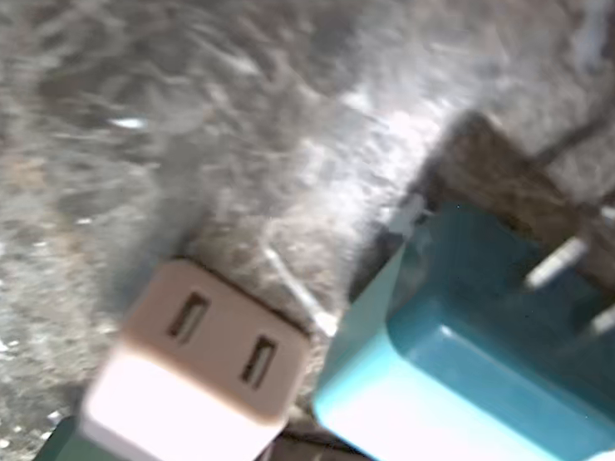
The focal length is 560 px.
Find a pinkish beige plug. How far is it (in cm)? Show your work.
Location: (188, 402)
Endpoints: (118, 339), (281, 429)
Size in pixels = √((281 − 118)² + (429 − 339)²) = 186 px
Actual size ≈ 3.8 cm
Depth = focal length × actual size ÷ size in pixels = 560 × 3.8 ÷ 186 = 11.4 cm
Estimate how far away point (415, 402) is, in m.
0.092
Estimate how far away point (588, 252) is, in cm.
10.0
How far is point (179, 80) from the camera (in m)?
0.103
